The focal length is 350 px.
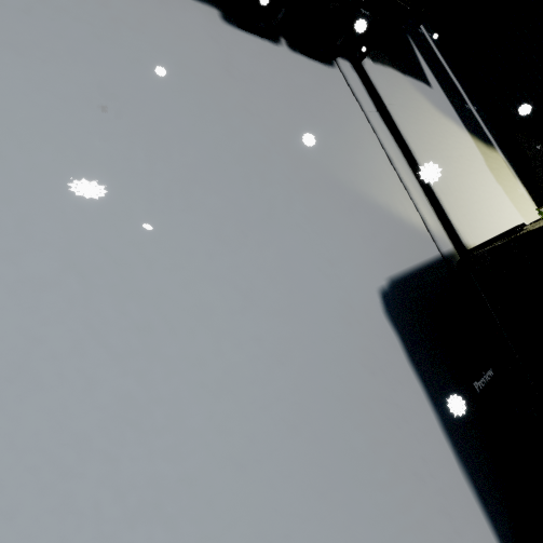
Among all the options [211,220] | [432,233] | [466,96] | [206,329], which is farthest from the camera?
[466,96]

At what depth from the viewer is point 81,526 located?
2520 millimetres

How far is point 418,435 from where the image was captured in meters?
4.28

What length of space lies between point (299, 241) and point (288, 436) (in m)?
2.22

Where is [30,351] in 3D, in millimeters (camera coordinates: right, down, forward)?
(-1807, 589, 2687)

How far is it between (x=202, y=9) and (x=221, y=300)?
15.2 ft

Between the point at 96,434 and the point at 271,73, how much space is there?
534cm

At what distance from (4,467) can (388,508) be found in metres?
3.46

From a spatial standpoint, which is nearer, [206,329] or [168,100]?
[206,329]

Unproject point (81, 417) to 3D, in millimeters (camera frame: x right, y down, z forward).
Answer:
(-1425, 1084, 2714)

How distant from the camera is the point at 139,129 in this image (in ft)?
12.5

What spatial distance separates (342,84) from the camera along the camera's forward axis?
6.40 metres

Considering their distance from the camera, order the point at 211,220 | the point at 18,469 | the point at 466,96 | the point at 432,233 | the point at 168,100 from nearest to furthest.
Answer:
1. the point at 18,469
2. the point at 211,220
3. the point at 168,100
4. the point at 432,233
5. the point at 466,96

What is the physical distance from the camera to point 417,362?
4.73 meters

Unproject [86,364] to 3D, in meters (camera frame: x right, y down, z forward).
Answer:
(-1.47, 0.73, 2.84)

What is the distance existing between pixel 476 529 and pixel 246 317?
12.3 feet

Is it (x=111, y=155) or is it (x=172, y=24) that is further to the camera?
(x=172, y=24)

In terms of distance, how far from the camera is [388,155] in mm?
6232

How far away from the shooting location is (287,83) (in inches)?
217

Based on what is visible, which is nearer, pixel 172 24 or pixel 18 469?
pixel 18 469

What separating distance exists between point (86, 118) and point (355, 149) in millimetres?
4108

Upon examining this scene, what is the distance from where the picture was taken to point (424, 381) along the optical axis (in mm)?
4672

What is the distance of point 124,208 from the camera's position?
3.41 meters
